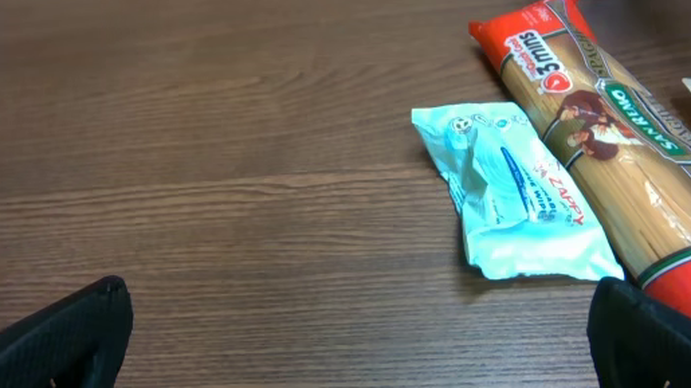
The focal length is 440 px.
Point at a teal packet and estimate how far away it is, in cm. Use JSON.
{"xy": [533, 231], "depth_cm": 23.4}
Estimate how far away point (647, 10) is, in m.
0.415
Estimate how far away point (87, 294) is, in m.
0.082
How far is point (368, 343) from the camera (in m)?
0.224
